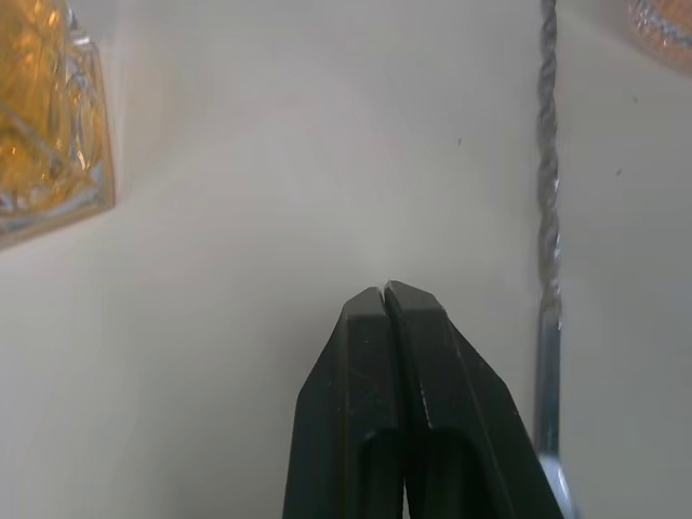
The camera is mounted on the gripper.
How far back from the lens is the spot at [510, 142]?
Maybe 0.126 m.
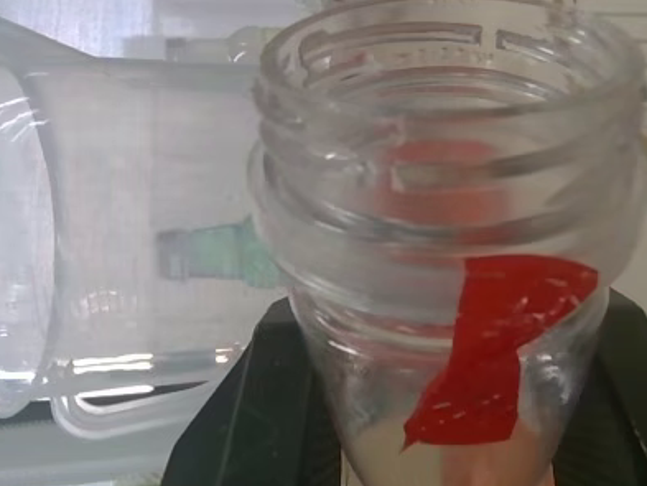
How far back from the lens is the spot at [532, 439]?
Maybe 0.067 m.
